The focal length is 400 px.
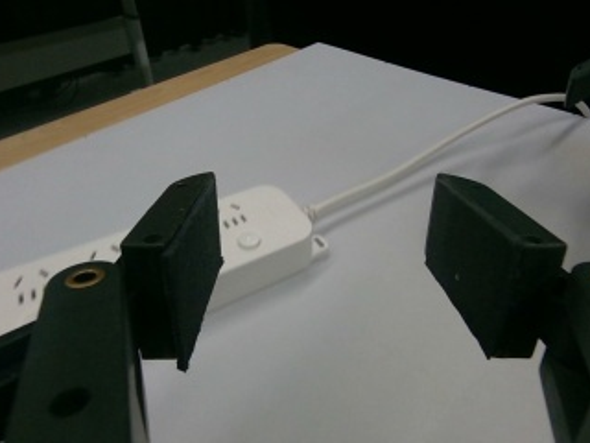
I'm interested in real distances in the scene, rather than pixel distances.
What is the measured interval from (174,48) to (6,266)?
220.9cm

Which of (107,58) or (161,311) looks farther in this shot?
(107,58)

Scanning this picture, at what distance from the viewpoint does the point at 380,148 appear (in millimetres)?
406

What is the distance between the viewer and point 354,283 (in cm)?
27.6

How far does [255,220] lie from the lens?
0.28 meters

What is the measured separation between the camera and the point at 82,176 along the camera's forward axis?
366 mm

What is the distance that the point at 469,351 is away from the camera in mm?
238

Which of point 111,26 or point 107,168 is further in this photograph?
point 111,26

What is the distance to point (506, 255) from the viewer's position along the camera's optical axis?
7.7 cm

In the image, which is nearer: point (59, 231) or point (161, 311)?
point (161, 311)

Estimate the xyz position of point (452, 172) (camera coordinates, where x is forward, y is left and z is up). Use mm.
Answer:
(375, -148, 46)

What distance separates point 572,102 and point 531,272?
25.5cm

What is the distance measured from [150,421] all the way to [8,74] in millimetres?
1575

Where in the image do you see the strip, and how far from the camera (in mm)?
(259, 242), 260 mm

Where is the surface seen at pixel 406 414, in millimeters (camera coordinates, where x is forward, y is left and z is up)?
(210, -59, -102)

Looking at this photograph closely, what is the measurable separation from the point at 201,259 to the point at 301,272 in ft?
0.63

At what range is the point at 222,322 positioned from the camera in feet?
0.83

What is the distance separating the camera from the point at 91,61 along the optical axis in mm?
1467
